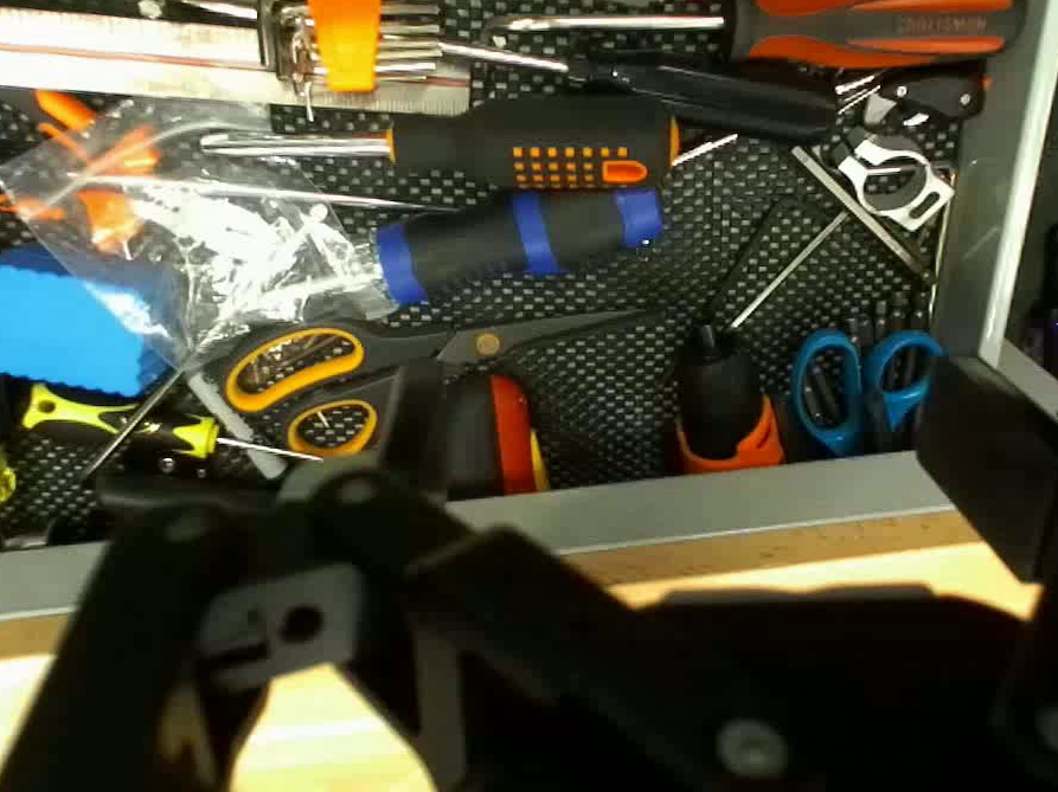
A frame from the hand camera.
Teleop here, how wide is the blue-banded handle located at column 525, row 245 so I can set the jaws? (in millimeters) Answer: 33 millimeters
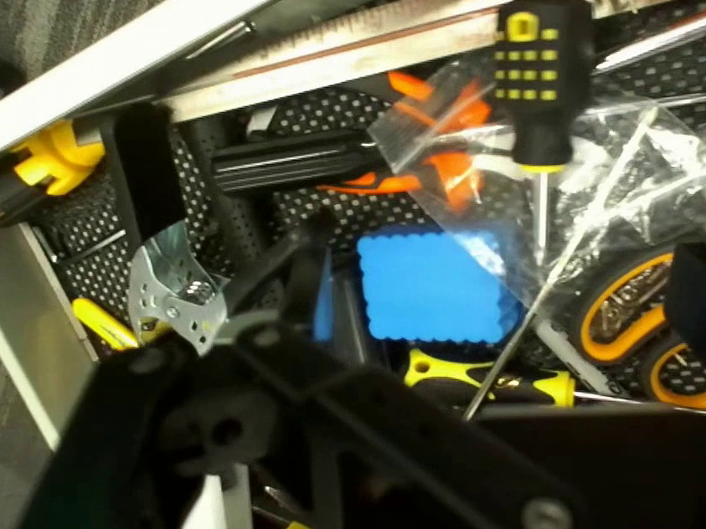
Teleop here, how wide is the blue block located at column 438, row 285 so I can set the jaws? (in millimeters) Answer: 61 millimeters
